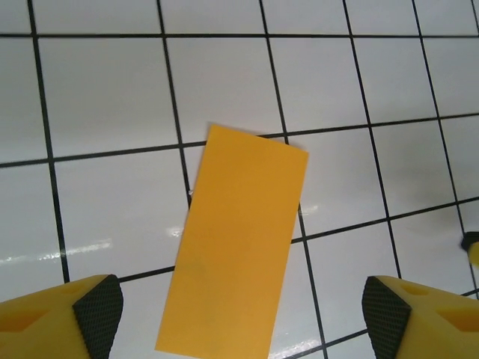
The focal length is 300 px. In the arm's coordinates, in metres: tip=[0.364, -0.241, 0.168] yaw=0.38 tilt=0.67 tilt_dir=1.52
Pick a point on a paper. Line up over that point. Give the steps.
Paper: at (236, 243)
Spot straight below the gripper: (179, 248)
Gap right in the image ≈ 0.048 m
Gap up in the image ≈ 0.004 m
Image right, in the arm's axes = (cos(yaw), sin(yaw)) = (cos(0.38), sin(0.38)) = (0.929, 0.371)
Image up, in the arm's axes = (-sin(yaw), cos(yaw)) = (-0.371, 0.929)
Move = gap right · image right + gap up · image up = 0.048 · (0.929, 0.371) + 0.004 · (-0.371, 0.929) = (0.043, 0.022) m
Target = tip + move = (0.364, -0.241) + (0.043, 0.022) = (0.407, -0.219) m
Distance to move = √(0.043² + 0.022²) = 0.048 m
Lined up to begin with (within 0.02 m)? 0.048 ≥ 0.02, so no
